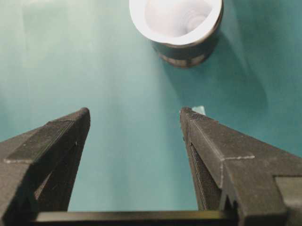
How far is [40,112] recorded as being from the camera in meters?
0.341

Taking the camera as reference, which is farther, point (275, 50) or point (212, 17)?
point (275, 50)

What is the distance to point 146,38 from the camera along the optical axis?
33.6 centimetres

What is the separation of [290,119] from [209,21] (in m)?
0.131

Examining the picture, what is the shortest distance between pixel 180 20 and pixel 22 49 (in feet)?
0.611

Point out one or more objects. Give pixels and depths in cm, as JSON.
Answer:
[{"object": "cup", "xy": [177, 19], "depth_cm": 30.5}]

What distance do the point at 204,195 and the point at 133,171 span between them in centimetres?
20.4

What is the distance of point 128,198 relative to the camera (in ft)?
1.023

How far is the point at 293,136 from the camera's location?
0.297 m

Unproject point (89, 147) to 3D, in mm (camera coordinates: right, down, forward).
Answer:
(-63, 32, 326)

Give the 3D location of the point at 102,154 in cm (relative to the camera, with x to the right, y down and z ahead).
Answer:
(-5.0, 3.9, 32.3)

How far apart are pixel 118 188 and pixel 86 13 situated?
20.1cm

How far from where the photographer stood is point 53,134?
10.5 centimetres

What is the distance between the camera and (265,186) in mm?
72

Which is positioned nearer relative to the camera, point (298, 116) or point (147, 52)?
point (298, 116)

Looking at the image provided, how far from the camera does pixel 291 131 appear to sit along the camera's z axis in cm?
29.8

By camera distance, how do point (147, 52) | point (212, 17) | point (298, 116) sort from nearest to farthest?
point (212, 17) < point (298, 116) < point (147, 52)

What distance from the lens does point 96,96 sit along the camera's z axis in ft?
1.097
